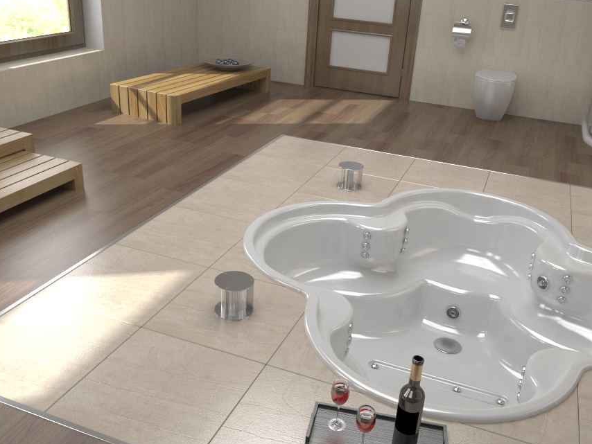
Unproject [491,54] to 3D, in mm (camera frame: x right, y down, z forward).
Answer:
(1725, -1478, 5376)

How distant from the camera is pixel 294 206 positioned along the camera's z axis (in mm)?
3296

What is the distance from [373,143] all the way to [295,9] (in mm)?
2104

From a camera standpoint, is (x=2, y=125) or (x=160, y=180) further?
(x=2, y=125)

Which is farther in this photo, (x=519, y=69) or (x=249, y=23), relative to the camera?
(x=249, y=23)

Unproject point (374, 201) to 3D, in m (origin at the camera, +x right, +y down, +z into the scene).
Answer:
(0.45, -0.12, 3.47)

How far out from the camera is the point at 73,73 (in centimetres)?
479

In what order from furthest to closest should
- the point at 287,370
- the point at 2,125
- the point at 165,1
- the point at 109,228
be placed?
the point at 165,1 > the point at 2,125 > the point at 109,228 > the point at 287,370

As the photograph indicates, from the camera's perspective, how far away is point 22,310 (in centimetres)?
231

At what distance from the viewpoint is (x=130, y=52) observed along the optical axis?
5.40 m

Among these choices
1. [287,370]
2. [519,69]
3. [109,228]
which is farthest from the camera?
[519,69]

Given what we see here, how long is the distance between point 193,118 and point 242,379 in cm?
317

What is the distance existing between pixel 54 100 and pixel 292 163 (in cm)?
200

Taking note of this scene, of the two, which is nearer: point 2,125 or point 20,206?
point 20,206

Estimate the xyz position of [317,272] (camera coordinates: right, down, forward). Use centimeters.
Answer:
(12, 28, 342)

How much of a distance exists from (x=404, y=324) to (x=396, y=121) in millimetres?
2168

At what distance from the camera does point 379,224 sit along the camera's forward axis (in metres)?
3.31

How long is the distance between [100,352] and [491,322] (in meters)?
2.17

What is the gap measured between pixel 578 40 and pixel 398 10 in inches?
61.1

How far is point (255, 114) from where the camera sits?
16.5 feet

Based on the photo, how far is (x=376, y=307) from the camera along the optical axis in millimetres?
3331

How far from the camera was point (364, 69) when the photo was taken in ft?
19.3

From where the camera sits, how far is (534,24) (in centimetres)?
516
